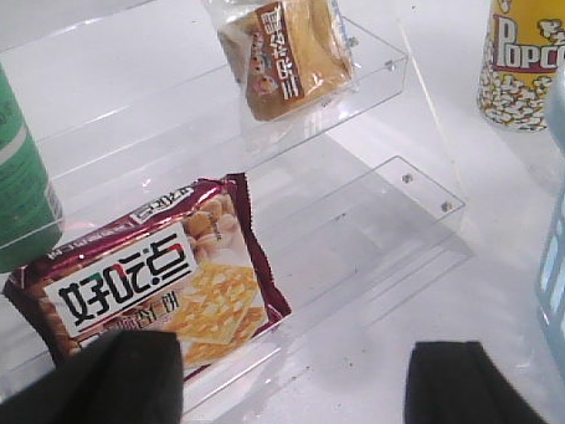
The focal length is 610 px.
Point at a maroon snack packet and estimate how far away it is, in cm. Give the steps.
Position in the image: (179, 266)
Endpoints: (48, 347), (259, 243)
Size in pixels = √((259 − 48)² + (347 − 243)²) = 235 px
Real size ≈ 13.7 cm
Distance from the camera = focal length × real size / size in pixels = 610 × 13.7 / 235 = 35.6 cm
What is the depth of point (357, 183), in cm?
55.0
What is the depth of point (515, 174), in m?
0.553
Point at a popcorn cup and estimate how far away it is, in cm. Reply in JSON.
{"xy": [551, 11], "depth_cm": 49.4}
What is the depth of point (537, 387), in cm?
41.1
